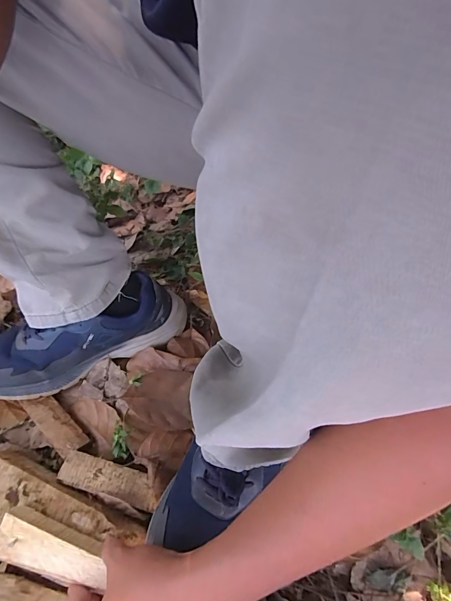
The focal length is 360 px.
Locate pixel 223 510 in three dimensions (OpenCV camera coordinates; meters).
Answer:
(-0.002, 0.195, 0.327)

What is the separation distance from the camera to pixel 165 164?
0.396 metres

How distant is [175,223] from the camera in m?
0.677

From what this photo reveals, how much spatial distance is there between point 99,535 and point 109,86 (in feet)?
1.500

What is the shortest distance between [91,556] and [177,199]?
59.1cm

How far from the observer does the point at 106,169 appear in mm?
756

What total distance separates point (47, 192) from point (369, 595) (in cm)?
53.8

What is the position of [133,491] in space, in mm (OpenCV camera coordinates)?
(-103, 213, 393)

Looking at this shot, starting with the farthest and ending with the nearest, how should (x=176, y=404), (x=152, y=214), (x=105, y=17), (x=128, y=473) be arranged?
(x=152, y=214) → (x=176, y=404) → (x=128, y=473) → (x=105, y=17)

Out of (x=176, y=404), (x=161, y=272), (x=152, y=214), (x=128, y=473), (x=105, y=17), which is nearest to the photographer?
(x=105, y=17)

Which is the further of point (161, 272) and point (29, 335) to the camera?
point (161, 272)

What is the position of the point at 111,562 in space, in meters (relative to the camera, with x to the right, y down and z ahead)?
(-0.097, 0.224, 0.299)

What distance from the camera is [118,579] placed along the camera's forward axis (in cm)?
28.1

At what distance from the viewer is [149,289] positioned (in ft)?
1.557

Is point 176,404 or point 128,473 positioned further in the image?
point 176,404

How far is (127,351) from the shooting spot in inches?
19.79

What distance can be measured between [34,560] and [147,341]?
26.2 cm

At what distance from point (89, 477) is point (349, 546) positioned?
29.5 cm

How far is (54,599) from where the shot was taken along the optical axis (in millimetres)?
344

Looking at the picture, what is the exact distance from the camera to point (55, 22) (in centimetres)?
33.4

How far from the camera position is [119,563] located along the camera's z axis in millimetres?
291

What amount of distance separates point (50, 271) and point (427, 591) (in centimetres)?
51.9

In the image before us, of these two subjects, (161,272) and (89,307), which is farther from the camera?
(161,272)
